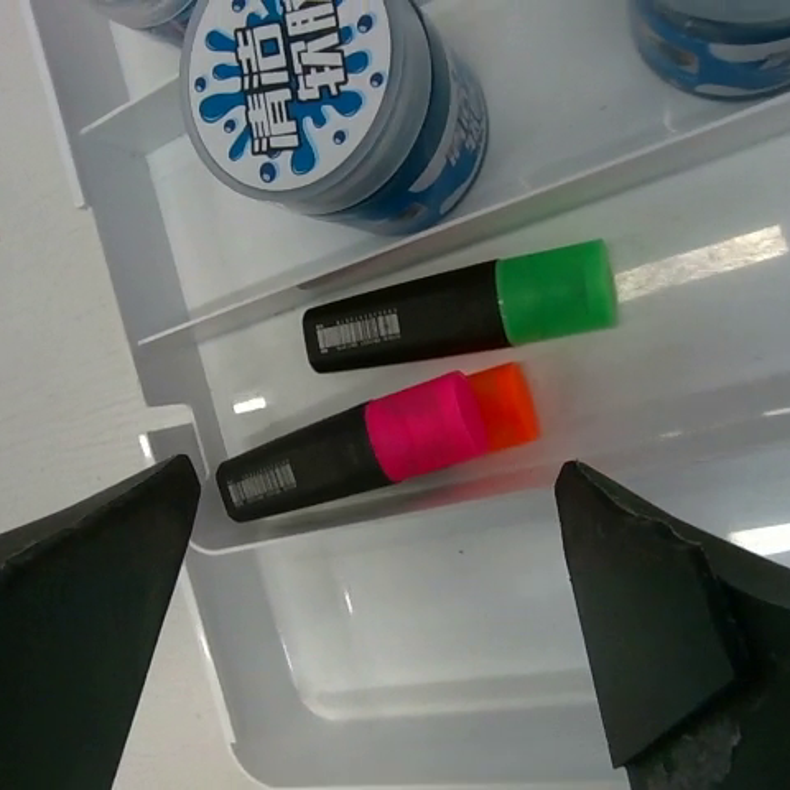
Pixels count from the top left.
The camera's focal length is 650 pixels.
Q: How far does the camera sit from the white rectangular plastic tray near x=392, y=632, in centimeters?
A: 24.6 cm
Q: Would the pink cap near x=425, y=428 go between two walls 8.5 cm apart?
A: yes
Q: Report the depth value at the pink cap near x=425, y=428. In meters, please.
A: 0.191 m
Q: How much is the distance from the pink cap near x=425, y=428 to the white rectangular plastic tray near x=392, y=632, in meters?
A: 0.098 m
